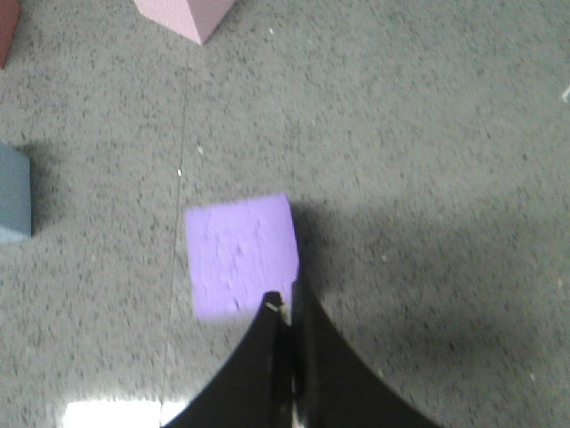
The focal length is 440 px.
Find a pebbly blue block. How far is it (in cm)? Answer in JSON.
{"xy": [14, 164], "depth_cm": 29.9}
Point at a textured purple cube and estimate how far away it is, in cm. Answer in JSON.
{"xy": [242, 242], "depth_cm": 23.5}
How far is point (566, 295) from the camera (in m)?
0.27
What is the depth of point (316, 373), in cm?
7.6
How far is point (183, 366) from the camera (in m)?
0.27
